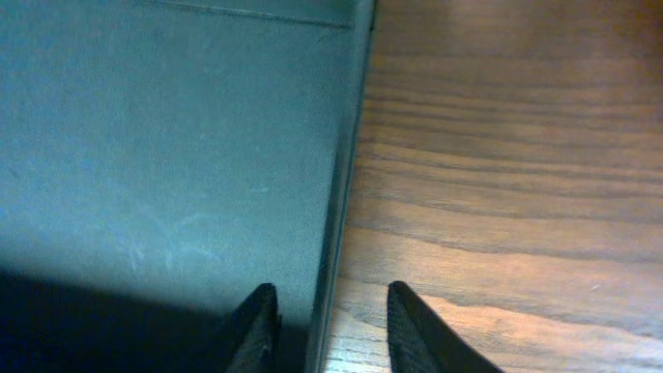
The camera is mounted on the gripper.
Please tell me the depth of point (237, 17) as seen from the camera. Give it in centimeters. 14.7 centimetres.
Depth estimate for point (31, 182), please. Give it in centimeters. 16.5 centimetres.
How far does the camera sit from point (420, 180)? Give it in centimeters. 15.0 centimetres.
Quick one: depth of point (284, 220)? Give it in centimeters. 15.6 centimetres.
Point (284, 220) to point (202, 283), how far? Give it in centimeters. 5.2 centimetres.
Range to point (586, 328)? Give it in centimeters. 15.2 centimetres.
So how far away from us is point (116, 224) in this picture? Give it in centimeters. 16.4 centimetres.
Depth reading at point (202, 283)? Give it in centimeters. 16.3 centimetres.
